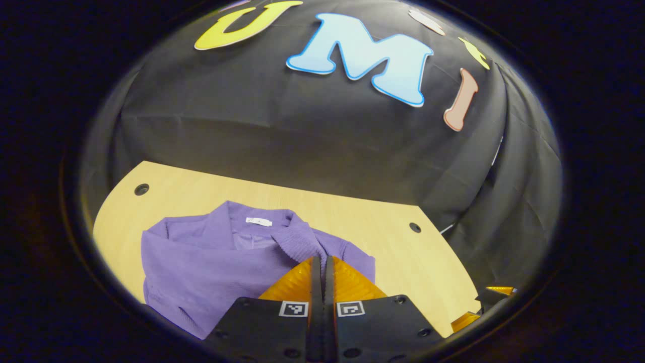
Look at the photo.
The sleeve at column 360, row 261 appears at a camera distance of 0.291 m.
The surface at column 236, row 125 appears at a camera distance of 0.364 m.
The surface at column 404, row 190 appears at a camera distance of 0.561 m.
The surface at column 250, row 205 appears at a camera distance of 0.378 m.
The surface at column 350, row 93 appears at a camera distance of 0.328 m.
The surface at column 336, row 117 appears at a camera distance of 0.374 m.
